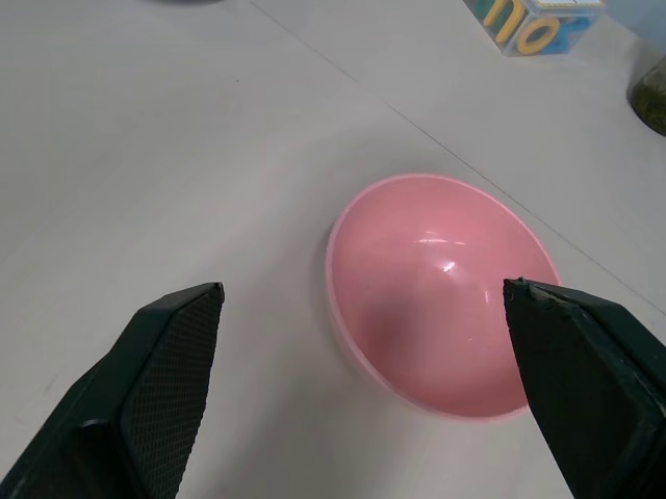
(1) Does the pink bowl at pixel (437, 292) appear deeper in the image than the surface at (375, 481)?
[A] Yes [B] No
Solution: [A]
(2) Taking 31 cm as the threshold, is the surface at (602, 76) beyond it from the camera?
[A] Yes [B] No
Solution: [A]
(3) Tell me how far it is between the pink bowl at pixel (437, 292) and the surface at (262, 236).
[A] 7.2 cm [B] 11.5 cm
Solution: [B]
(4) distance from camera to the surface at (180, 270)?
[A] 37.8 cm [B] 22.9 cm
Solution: [B]
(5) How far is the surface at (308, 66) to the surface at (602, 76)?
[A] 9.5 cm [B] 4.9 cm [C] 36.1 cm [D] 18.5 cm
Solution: [C]
